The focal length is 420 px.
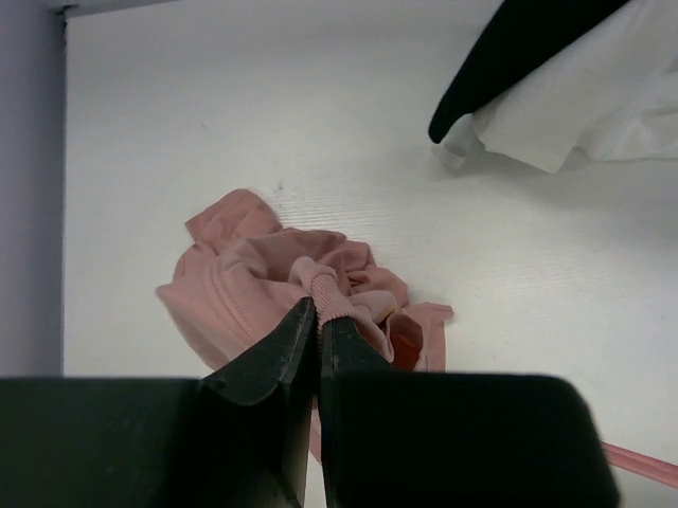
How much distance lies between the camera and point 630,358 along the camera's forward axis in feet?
1.44

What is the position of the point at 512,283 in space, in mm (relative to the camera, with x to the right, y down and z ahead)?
(200, 25, 464)

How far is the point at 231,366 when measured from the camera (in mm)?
86

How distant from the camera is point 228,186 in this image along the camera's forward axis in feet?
1.70

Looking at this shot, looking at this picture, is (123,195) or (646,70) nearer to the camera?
(646,70)

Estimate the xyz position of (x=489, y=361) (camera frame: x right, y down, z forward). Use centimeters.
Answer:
(17.1, 11.1, 45.4)

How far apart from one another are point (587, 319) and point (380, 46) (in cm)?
41.0

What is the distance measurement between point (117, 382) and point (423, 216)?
47.3 centimetres

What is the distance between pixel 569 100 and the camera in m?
0.31

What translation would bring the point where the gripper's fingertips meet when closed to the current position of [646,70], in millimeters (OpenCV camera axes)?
(220, -148, 132)

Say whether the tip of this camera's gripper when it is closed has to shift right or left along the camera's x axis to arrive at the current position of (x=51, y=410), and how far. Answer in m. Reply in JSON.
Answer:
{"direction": "left", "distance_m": 0.017}

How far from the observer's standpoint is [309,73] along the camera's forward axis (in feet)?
1.74

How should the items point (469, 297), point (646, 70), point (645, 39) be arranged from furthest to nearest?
point (469, 297) → point (646, 70) → point (645, 39)

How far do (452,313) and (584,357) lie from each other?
14.7 centimetres

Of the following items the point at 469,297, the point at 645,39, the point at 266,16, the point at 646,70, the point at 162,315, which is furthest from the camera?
the point at 266,16

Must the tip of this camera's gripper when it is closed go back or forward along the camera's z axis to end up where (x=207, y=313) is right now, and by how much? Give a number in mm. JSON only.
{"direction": "forward", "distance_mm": 36}

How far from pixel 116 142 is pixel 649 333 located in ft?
2.23

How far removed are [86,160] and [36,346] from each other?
24.7 centimetres

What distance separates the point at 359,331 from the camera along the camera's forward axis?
116 millimetres

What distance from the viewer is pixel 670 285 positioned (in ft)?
1.46

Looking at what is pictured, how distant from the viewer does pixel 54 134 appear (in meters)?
0.57

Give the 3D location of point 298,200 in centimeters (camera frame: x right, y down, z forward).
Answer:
(-4.4, -7.3, 50.6)

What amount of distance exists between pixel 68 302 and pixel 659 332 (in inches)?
27.19

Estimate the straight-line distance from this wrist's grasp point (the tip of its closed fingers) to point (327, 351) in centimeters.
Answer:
5.4

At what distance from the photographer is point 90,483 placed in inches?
1.17

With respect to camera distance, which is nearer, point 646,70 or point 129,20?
point 646,70

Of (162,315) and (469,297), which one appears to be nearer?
(469,297)
